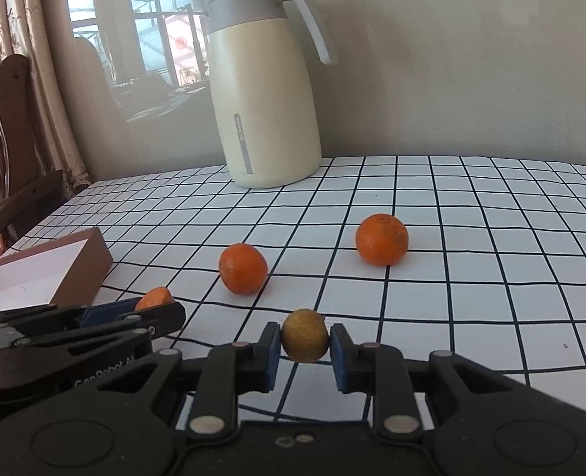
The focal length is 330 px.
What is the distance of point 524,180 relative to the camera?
1.090 ft

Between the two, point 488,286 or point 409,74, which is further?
point 409,74

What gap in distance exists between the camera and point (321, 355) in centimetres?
13.0

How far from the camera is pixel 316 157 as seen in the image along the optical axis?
0.43 m

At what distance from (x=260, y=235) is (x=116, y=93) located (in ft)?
1.69

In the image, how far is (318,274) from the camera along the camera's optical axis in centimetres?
25.8

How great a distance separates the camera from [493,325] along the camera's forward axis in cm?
17.9

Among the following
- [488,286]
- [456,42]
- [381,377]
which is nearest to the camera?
[381,377]

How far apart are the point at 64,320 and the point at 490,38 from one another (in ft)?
1.81

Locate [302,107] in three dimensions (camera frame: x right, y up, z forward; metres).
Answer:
(0.011, 0.161, 0.385)

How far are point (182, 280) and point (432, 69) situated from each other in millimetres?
418

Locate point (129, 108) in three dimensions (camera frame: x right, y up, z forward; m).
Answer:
(-0.336, 0.269, 0.581)

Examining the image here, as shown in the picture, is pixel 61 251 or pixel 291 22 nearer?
pixel 61 251

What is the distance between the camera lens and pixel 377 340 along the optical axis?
19.3 cm

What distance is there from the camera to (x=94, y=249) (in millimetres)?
299

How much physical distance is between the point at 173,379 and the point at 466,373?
7.8 centimetres

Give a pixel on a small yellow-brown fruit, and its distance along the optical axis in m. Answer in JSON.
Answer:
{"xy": [305, 335], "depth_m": 0.130}

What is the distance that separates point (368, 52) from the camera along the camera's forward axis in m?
0.41
